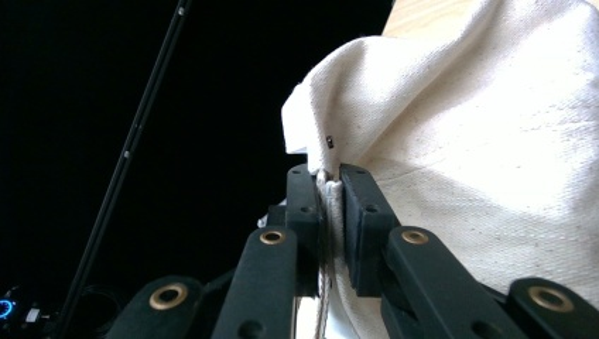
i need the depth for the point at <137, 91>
40 in
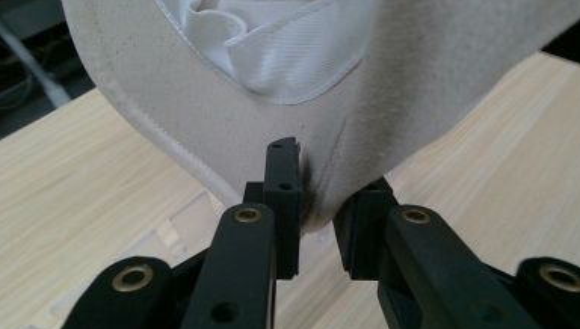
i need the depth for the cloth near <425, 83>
3 in
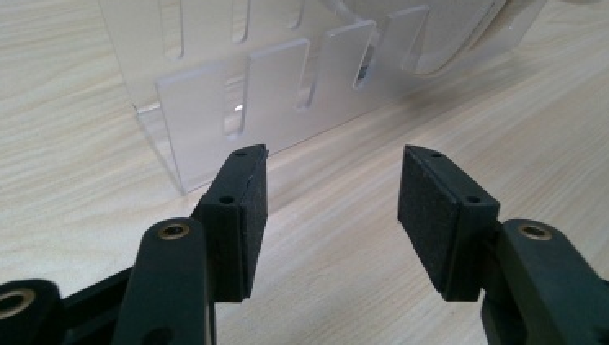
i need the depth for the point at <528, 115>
10 in
